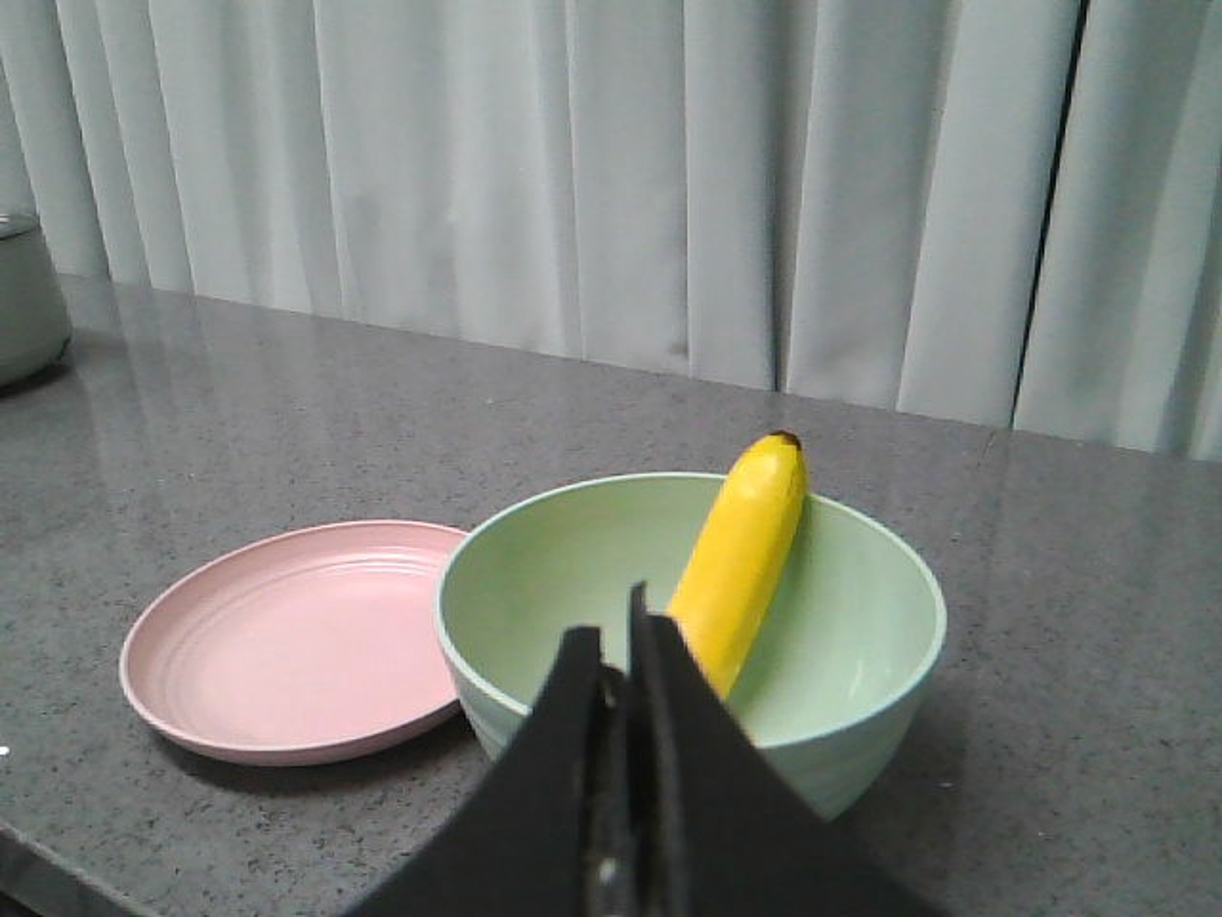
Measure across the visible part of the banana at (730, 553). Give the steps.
True size ≈ 3.9 cm
Edge pixels: (697, 539), (779, 575)
Size in pixels = √((779 − 697)² + (575 − 539)²) = 90 px
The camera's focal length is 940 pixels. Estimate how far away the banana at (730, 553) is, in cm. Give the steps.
Distance = focal length × true size ÷ size in pixels = 940 × 3.9 ÷ 90 = 40.7 cm
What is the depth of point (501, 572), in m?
0.423
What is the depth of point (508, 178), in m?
0.916
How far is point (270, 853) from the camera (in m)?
0.376
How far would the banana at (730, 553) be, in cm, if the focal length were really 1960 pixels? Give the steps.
Distance = focal length × true size ÷ size in pixels = 1960 × 3.9 ÷ 90 = 84.9 cm
